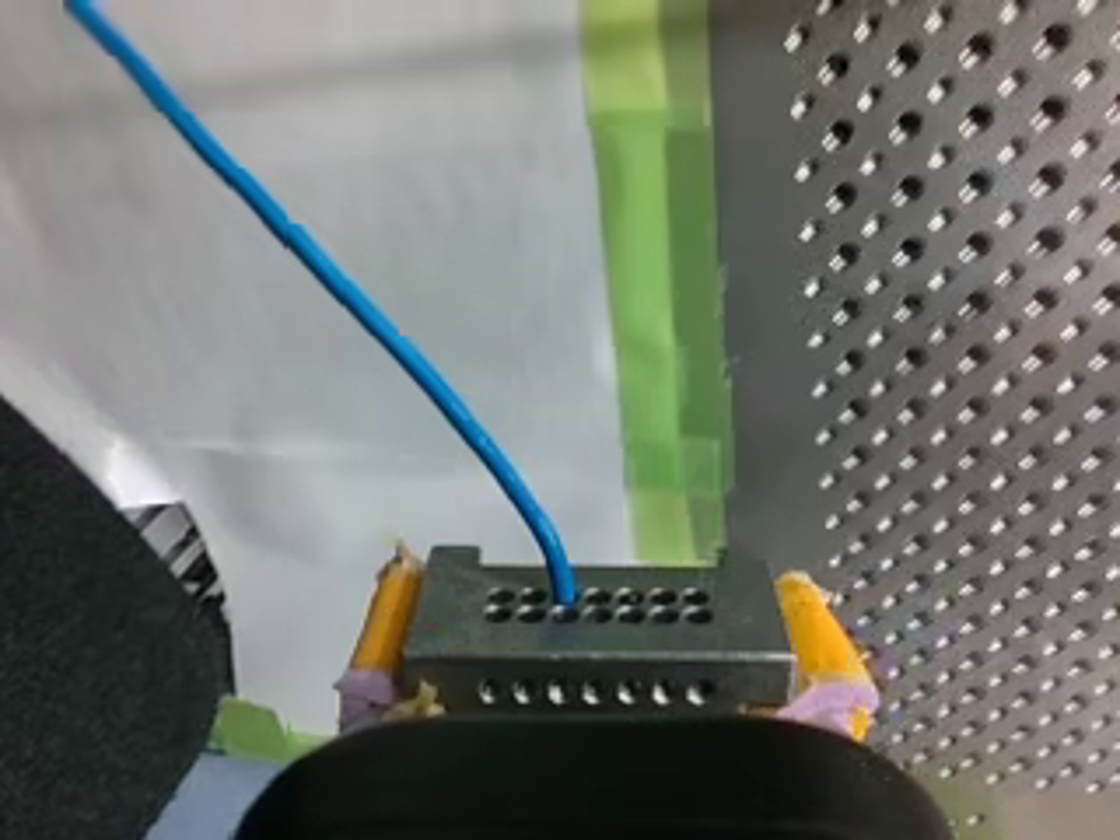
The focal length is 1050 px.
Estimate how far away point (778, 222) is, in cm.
35.1
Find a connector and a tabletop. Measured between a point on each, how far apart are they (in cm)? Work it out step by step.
Connector: pixel (593, 628), depth ≈ 11.5 cm
Tabletop: pixel (1065, 351), depth ≈ 34.7 cm
Difference in the image plane ≈ 16.5 cm
Depth difference = 34.7 − 11.5 = 23.2 cm
Distance = √(difference in the image plane² + depth difference²) = √(16.5² + 23.2²) = 28.5 cm
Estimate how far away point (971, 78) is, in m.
0.31
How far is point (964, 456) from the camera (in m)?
0.38
